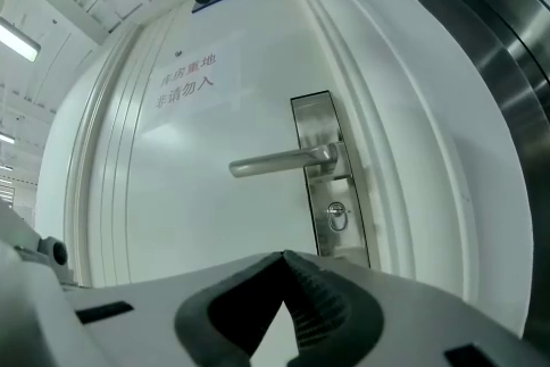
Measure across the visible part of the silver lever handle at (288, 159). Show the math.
Actual size ≈ 12.9 cm
Edge pixels: (230, 169), (337, 152)
Size in the image = √((337 - 230)² + (169 - 152)²) = 108 px
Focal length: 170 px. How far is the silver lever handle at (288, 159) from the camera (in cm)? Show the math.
Depth = focal length · actual size / size in the image = 170 · 12.9 / 108 = 20.3 cm
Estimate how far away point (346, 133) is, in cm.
25.4
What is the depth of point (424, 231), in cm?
16.6
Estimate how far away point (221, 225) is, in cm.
26.6
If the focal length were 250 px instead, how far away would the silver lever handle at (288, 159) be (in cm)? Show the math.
Depth = focal length · actual size / size in the image = 250 · 12.9 / 108 = 29.9 cm
